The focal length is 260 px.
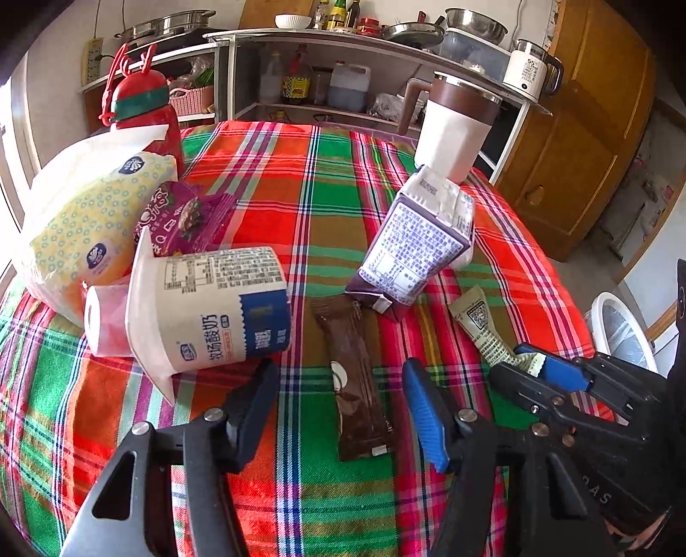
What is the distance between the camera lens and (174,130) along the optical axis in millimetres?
185

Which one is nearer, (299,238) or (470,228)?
(470,228)

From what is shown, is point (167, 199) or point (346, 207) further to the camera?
point (346, 207)

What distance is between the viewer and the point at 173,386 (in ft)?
0.344

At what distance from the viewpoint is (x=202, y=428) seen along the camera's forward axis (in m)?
0.066

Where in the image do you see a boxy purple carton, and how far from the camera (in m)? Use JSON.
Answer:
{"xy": [420, 244], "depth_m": 0.104}

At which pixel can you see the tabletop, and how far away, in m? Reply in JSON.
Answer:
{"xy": [266, 193], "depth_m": 0.212}

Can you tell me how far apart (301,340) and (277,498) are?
80mm

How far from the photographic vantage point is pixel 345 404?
107 millimetres

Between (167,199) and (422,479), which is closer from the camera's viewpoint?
(422,479)

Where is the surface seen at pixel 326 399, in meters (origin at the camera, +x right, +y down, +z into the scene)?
(-0.006, 0.050, 0.119)

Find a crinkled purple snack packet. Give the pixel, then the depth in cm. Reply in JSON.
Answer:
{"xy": [188, 214], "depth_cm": 12.6}

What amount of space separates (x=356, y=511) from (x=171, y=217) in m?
0.181

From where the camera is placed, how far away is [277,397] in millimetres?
115

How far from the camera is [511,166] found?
0.879m

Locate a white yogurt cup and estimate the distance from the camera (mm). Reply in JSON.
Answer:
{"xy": [214, 309], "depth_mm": 84}

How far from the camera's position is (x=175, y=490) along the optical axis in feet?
0.248

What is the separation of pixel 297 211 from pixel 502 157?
95.4 cm

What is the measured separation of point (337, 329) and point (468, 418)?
3.16 inches

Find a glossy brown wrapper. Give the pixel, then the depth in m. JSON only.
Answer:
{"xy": [355, 381], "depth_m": 0.112}

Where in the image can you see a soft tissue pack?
(81, 226)

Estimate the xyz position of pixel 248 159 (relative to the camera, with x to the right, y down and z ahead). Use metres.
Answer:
(-0.099, -0.148, 0.250)

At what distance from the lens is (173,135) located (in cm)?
18.5
